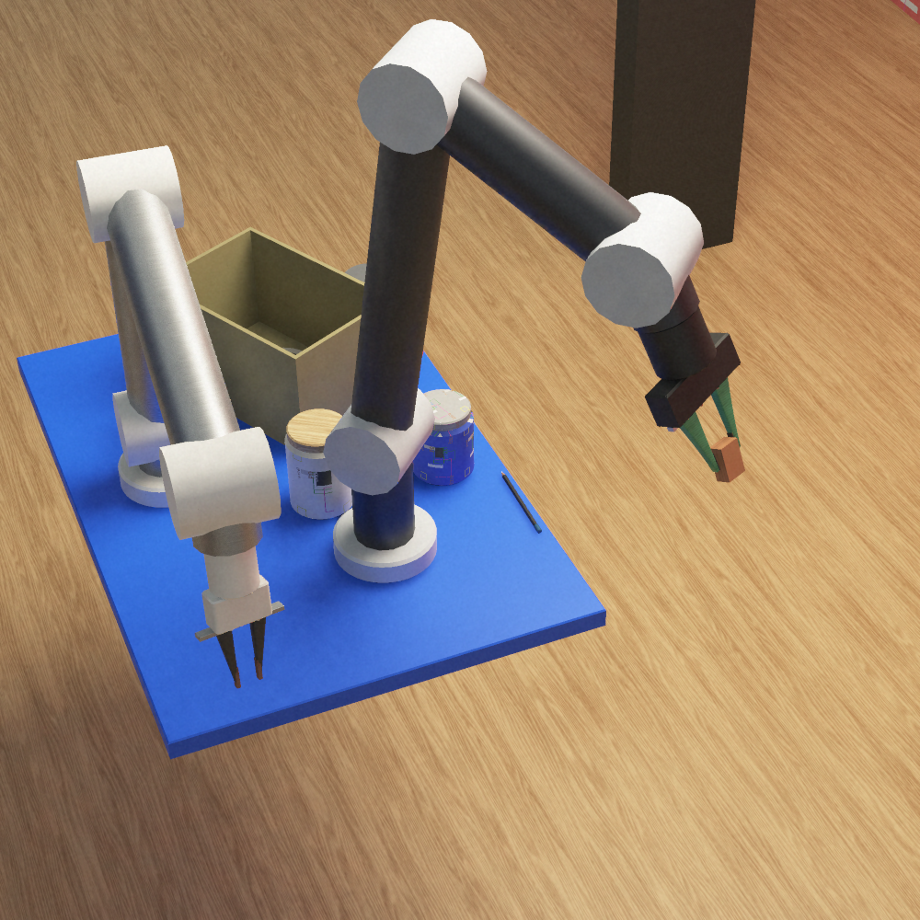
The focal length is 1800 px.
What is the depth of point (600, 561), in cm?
347.9
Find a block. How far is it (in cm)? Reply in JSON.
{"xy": [728, 459], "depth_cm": 209.6}
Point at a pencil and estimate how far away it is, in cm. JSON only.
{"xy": [522, 503], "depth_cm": 248.1}
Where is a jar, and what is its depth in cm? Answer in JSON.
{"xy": [447, 441], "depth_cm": 246.8}
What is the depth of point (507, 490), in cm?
251.4
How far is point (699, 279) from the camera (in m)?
4.251
